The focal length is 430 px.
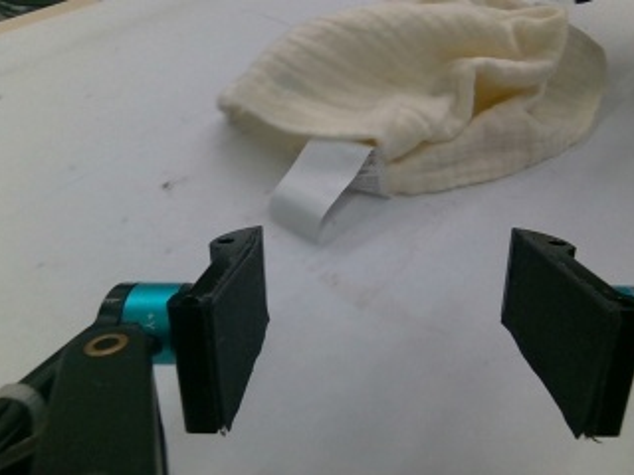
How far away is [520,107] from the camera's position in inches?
8.60

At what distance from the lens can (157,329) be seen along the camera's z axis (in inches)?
3.16

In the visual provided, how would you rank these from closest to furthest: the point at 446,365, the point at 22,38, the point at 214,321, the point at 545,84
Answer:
the point at 214,321
the point at 446,365
the point at 545,84
the point at 22,38

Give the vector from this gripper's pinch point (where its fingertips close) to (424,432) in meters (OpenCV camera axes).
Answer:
(0.019, 0.058, 0.028)

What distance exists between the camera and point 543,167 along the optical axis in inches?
8.70

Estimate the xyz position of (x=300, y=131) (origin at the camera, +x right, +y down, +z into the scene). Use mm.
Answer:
(-8, -51, 209)

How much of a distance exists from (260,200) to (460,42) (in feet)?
0.419

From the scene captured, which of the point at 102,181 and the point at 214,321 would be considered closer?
the point at 214,321

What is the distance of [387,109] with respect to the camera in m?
0.211

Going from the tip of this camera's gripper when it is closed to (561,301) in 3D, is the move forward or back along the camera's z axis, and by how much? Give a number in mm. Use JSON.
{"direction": "back", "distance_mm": 32}

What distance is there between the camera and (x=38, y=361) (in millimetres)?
166

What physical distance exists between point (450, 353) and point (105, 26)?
35.8 centimetres

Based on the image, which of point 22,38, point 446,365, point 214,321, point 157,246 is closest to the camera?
point 214,321

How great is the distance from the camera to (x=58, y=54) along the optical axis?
32.2 cm

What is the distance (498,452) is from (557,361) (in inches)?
2.85

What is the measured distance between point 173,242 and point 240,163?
6.0 cm

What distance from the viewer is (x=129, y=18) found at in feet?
1.175

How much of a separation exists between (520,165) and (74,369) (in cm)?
21.8

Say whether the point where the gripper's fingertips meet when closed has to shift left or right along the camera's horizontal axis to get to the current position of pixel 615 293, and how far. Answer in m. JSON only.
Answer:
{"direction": "right", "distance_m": 0.035}

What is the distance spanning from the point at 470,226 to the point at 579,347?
128 mm

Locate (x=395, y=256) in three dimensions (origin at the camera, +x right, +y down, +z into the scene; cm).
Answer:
(3.5, 0.8, 18.8)

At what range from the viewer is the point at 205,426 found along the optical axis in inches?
2.99

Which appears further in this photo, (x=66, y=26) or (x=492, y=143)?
(x=66, y=26)

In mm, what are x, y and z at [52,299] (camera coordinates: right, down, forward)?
(-108, 26, 183)

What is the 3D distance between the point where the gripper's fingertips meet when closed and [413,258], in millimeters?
79

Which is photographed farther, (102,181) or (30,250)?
(102,181)

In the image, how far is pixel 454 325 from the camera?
0.542 feet
